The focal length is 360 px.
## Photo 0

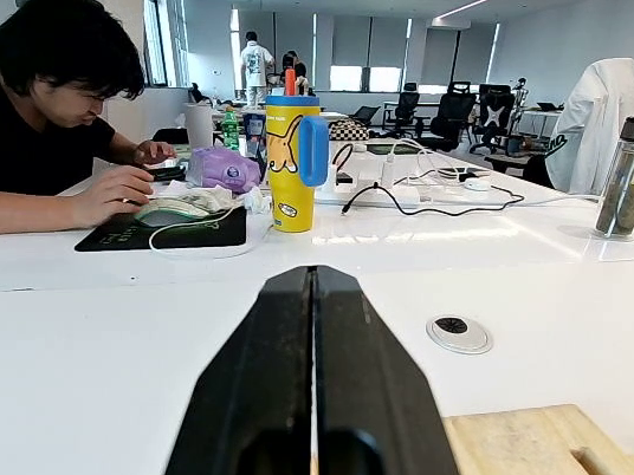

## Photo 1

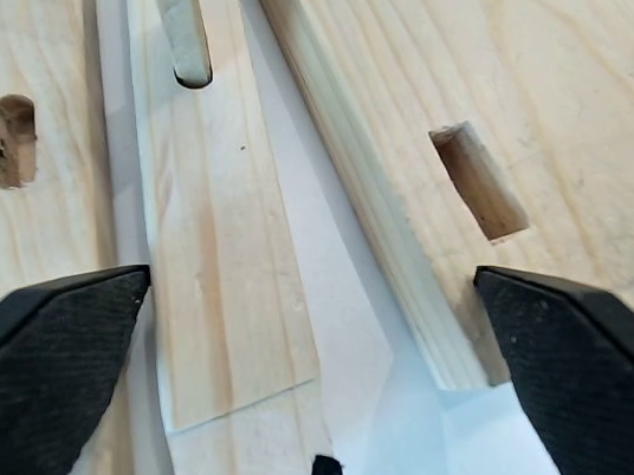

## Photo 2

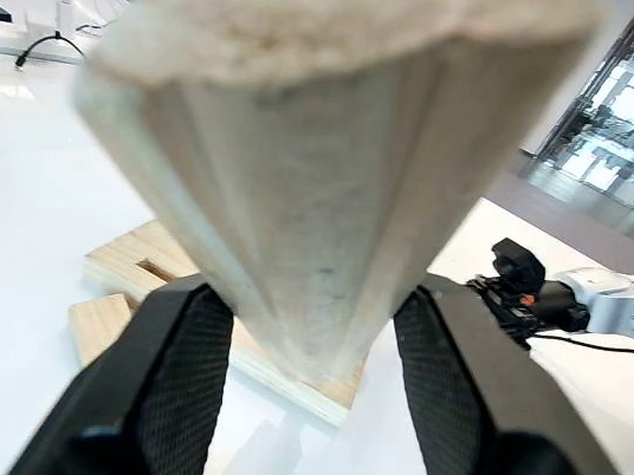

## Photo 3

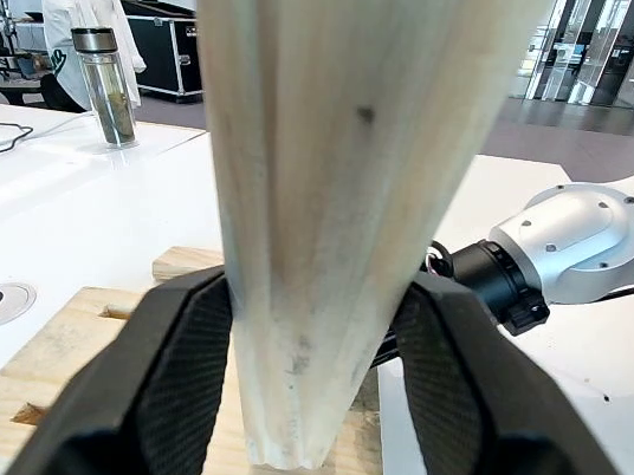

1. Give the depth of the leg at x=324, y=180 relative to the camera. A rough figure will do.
6 centimeters
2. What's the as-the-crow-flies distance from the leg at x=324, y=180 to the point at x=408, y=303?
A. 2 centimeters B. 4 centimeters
B
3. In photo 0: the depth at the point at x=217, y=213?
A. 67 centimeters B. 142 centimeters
A
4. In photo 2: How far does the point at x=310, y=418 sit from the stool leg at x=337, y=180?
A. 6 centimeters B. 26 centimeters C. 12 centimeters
B
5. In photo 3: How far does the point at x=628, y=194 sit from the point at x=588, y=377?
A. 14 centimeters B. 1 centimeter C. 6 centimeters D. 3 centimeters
A
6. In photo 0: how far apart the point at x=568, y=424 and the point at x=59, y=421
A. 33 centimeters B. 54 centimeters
A
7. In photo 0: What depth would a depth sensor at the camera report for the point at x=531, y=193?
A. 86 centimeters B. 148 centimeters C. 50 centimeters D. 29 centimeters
A
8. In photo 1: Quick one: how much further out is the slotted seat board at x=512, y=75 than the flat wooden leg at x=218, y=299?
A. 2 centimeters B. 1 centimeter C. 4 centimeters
C
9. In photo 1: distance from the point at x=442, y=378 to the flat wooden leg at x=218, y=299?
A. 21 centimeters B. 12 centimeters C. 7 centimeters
C
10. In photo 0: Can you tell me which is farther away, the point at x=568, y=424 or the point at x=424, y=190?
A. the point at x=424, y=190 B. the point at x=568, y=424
A
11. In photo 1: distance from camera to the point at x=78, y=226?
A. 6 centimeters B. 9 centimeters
B
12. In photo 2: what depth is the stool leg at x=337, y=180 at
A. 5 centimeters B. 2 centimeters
A
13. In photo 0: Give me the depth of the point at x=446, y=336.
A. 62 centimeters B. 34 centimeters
B
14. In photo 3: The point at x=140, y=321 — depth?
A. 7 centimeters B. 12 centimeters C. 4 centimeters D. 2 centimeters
A
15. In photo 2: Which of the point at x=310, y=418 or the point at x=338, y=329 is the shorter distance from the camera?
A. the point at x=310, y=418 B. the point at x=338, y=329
B
